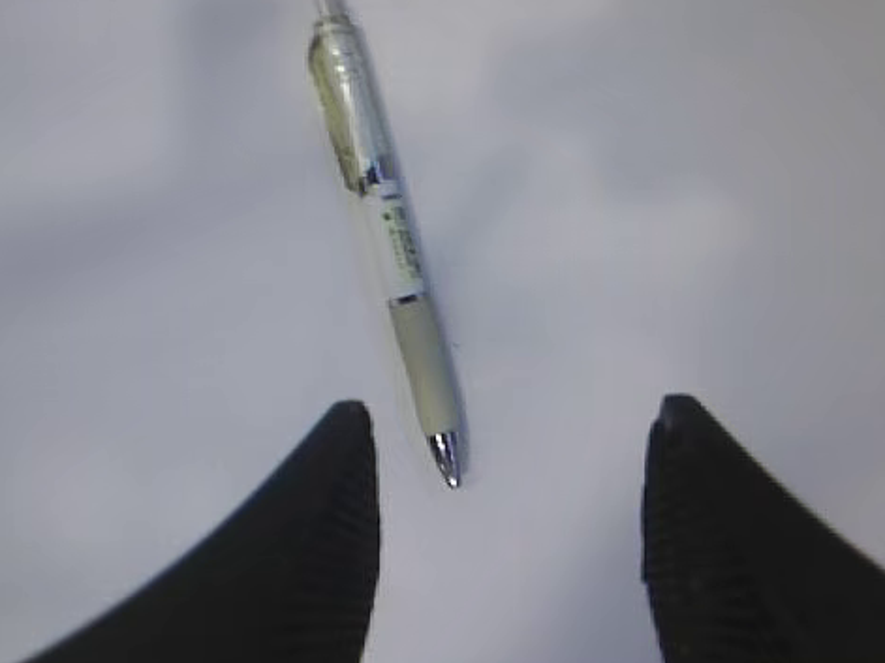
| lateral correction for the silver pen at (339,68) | left |
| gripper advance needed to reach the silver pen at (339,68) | 165 millimeters |
